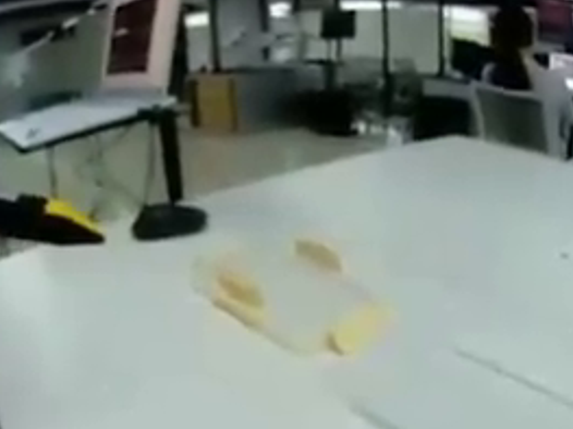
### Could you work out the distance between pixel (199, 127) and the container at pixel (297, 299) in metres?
5.09 m

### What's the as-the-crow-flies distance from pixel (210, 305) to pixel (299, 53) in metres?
5.53 m

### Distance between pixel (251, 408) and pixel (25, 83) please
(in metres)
5.77 m

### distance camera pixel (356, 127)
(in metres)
5.10 m

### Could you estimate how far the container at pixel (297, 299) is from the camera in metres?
0.42 m

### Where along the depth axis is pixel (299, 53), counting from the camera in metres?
5.52 m

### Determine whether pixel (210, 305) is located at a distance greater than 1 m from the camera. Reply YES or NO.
NO

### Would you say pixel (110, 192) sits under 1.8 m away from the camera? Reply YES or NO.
YES

